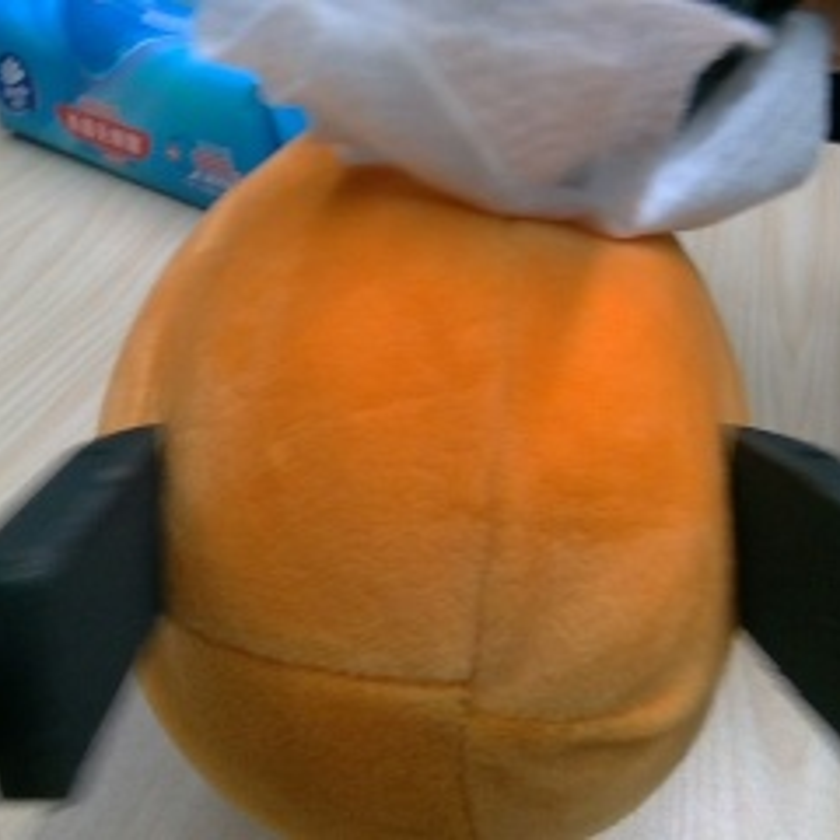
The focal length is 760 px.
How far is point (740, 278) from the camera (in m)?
0.30
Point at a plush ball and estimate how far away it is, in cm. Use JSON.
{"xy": [432, 379], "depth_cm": 7.6}
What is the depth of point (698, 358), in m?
0.09
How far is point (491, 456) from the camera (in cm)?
7.4
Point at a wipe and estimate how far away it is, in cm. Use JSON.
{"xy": [519, 96], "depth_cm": 7.3}
